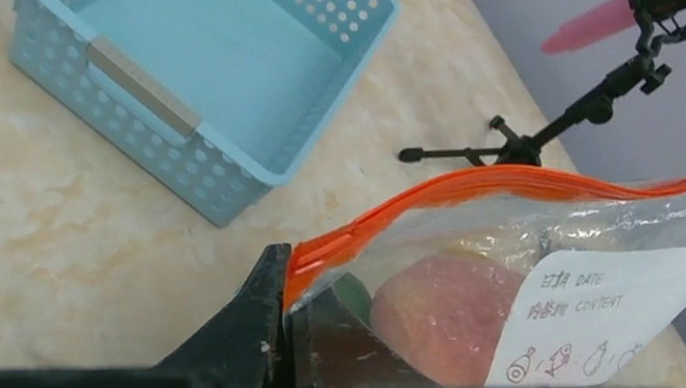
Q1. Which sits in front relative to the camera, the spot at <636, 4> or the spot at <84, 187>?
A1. the spot at <84, 187>

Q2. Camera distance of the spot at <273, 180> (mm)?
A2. roughly 376 millimeters

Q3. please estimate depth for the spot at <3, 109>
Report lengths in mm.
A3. roughly 386 millimeters

